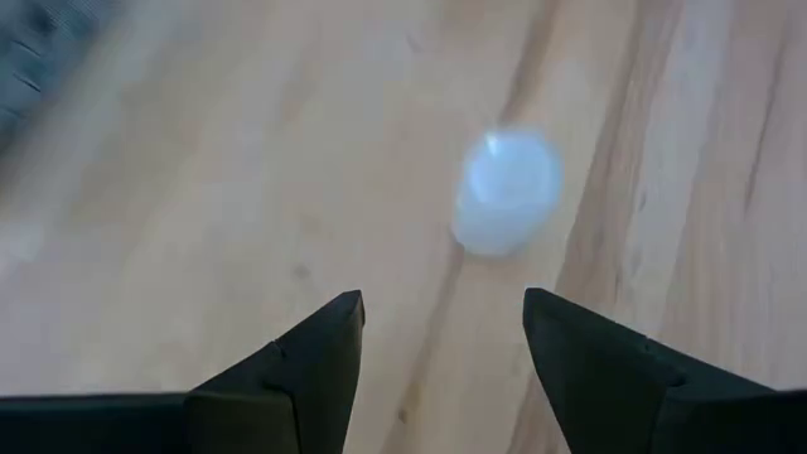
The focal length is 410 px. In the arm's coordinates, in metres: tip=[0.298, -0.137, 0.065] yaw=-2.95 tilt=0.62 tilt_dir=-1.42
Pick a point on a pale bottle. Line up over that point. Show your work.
Pale bottle: pixel (506, 191)
Spot straight below the gripper: (426, 318)
Error right in the picture ≈ 0.039 m
Error up in the picture ≈ 0.060 m
Picture right, in the arm's axes = (cos(yaw), sin(yaw)) = (cos(-2.95), sin(-2.95)) = (-0.982, -0.190)
Picture up, in the arm's axes = (-sin(yaw), cos(yaw)) = (0.190, -0.982)
Move = error right × picture right + error up × picture up = 0.039 × (-0.982, -0.190) + 0.060 × (0.190, -0.982) = (-0.027, -0.066) m
New position = tip + move = (0.298, -0.137) + (-0.027, -0.066) = (0.271, -0.203) m
Distance to move = √((-0.027)² + (-0.066)²) = 0.071 m
Already lined up (within 0.02 m)? 0.071 ≥ 0.02, so no
